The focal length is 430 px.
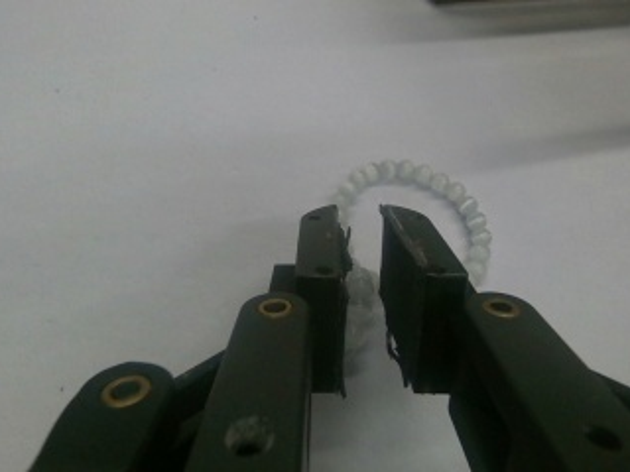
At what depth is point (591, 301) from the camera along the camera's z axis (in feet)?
0.410

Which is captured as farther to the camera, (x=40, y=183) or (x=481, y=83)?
(x=481, y=83)

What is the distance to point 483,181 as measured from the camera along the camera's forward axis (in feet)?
0.472

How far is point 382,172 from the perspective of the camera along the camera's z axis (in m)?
0.139

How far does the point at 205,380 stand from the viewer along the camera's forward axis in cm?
6.6

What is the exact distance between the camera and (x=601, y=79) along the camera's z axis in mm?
183

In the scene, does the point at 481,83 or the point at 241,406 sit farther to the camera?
the point at 481,83

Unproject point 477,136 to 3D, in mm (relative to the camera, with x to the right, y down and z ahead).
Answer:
(59, -36, 155)

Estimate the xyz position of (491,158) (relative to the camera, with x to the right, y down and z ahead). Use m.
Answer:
(0.062, -0.027, 0.150)

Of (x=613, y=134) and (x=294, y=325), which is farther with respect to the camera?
(x=613, y=134)

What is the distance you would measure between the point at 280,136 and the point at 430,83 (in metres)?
0.067

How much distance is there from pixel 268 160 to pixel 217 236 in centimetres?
3.2

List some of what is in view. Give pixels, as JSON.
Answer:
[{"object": "white bead bracelet", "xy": [455, 199]}]

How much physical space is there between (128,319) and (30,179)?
0.177 ft

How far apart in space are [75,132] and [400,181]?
0.104 m

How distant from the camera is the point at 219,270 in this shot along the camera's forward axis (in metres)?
0.116

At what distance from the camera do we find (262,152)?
138 millimetres

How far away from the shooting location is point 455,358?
76 mm
